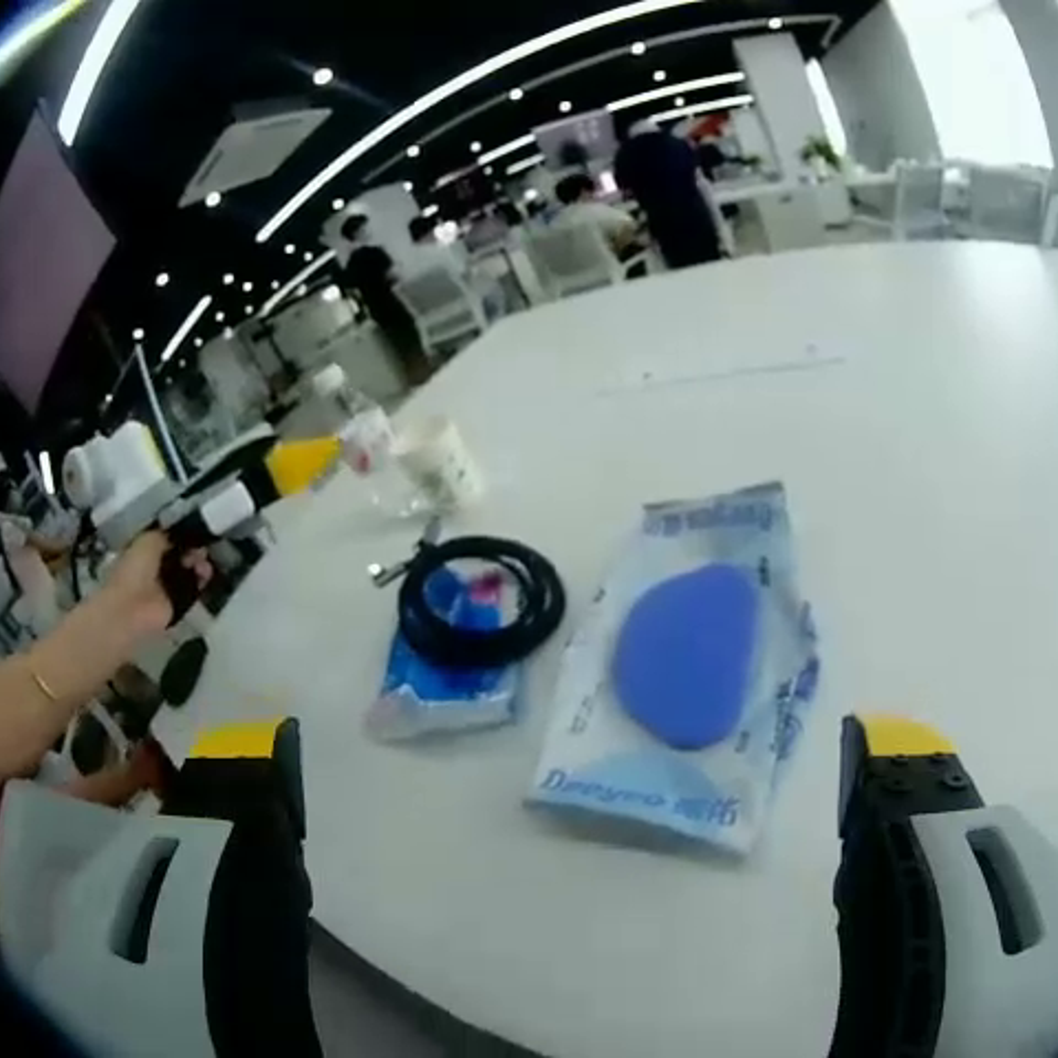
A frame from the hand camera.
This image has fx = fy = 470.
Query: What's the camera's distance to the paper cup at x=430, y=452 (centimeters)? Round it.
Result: 41 centimeters.
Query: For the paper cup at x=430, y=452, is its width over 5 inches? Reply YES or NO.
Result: NO.
